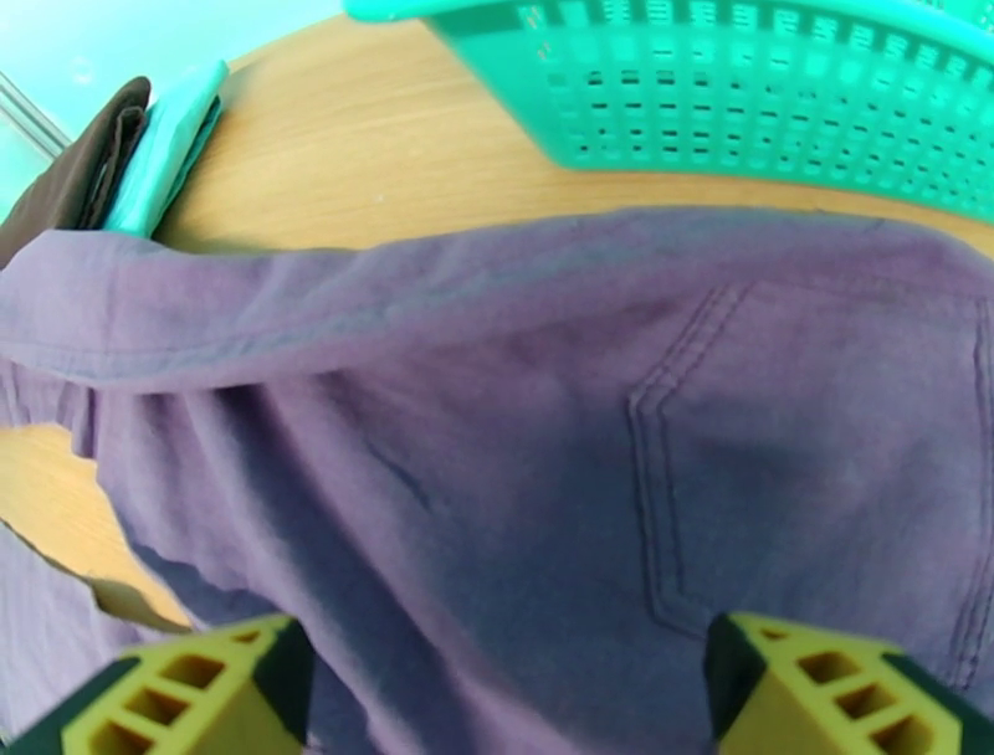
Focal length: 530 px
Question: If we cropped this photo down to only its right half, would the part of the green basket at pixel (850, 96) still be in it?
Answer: yes

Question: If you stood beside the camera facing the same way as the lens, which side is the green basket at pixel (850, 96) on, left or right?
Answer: right

